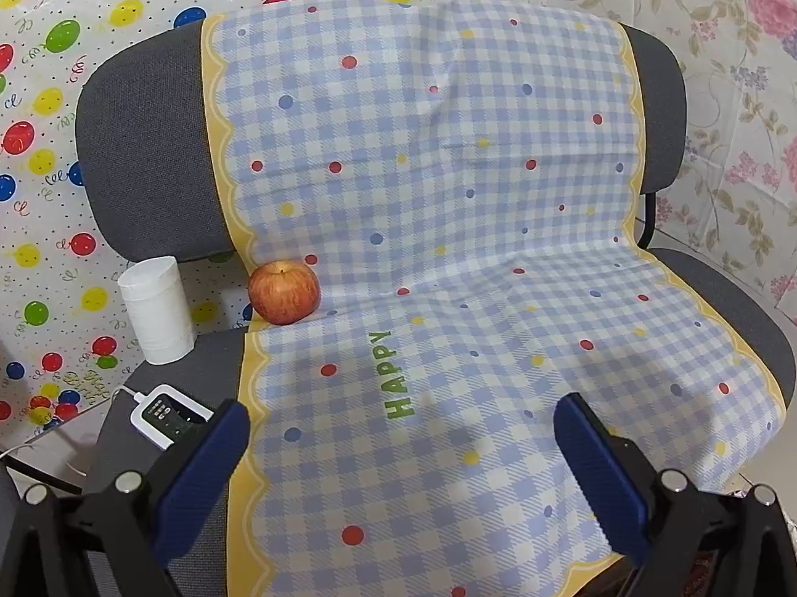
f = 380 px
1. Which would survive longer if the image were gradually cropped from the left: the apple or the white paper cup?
the apple
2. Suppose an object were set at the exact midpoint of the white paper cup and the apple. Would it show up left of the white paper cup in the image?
no
